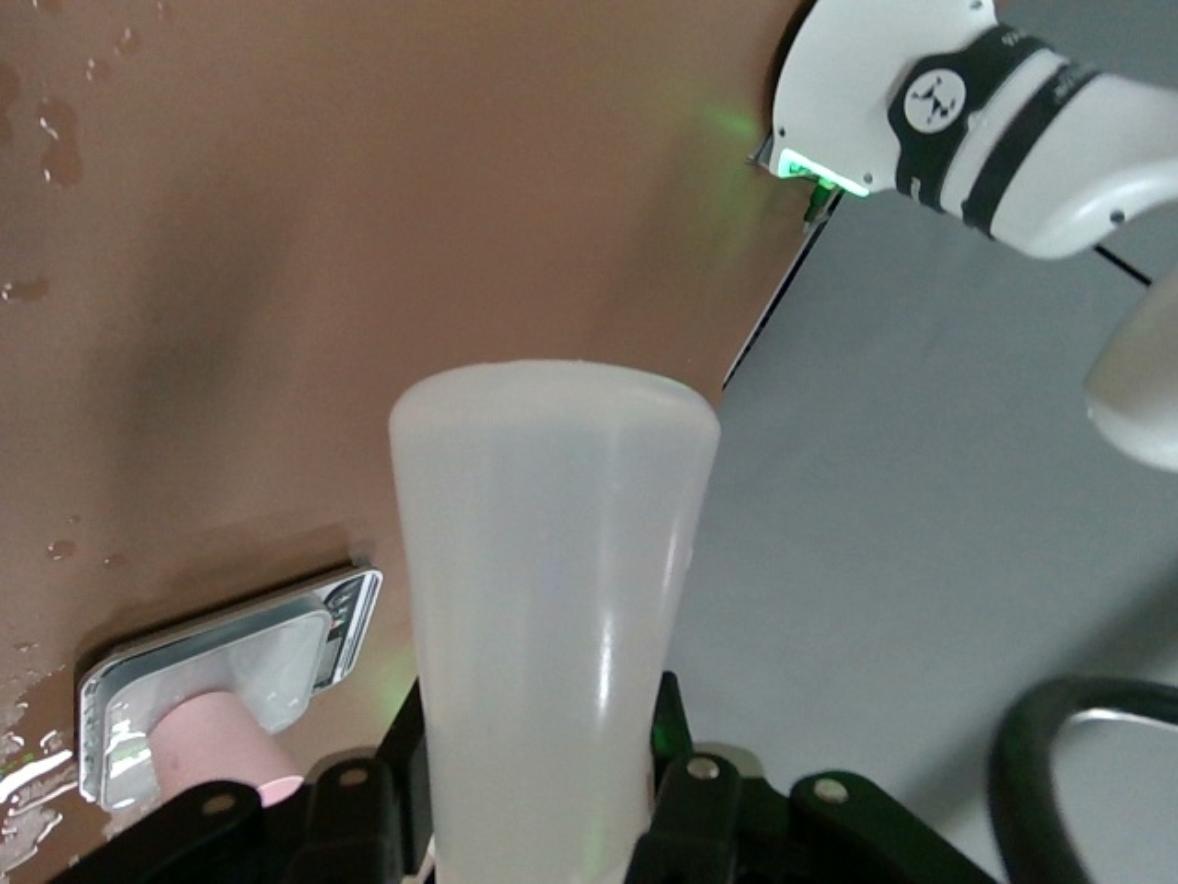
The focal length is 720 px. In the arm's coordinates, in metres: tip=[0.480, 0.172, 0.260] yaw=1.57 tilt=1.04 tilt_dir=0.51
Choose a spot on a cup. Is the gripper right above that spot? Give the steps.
Cup: at (208, 741)
Spot straight below the gripper: (128, 175)
Offset right in the picture ≈ -0.137 m, after correcting for the viewing angle (in raw pixels, the point is right of the landing spot)
Offset up in the picture ≈ -0.292 m
Picture right, in the arm's axes = (cos(yaw), sin(yaw)) = (cos(1.57), sin(1.57)) = (0.001, 1.000)
Picture up, in the arm's axes = (-sin(yaw), cos(yaw)) = (-1.000, 0.001)
Move = offset right × picture right + offset up × picture up = -0.137 × (0.001, 1.000) + (-0.292) × (-1.000, 0.001) = (0.292, -0.137) m
New position = tip + move = (0.480, 0.172) + (0.292, -0.137) = (0.772, 0.035) m
Distance to move = √(0.292² + (-0.137)²) = 0.323 m
Lined up (within 0.02 m)? 0.323 ≥ 0.02, so no
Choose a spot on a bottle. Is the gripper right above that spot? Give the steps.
Bottle: at (551, 590)
Spot straight below the gripper: (128, 175)
Offset right in the picture ≈ 0.004 m
Offset up in the picture ≈ 0.059 m, after correcting for the viewing angle (in raw pixels, the point is below the landing spot)
Picture right, in the arm's axes = (cos(yaw), sin(yaw)) = (cos(1.57), sin(1.57)) = (0.001, 1.000)
Picture up, in the arm's axes = (-sin(yaw), cos(yaw)) = (-1.000, 0.001)
Move = offset right × picture right + offset up × picture up = 0.004 × (0.001, 1.000) + 0.059 × (-1.000, 0.001) = (-0.059, 0.004) m
New position = tip + move = (0.480, 0.172) + (-0.059, 0.004) = (0.421, 0.176) m
Distance to move = √((-0.059)² + 0.004²) = 0.059 m
Lined up (within 0.02 m)? 0.059 ≥ 0.02, so no
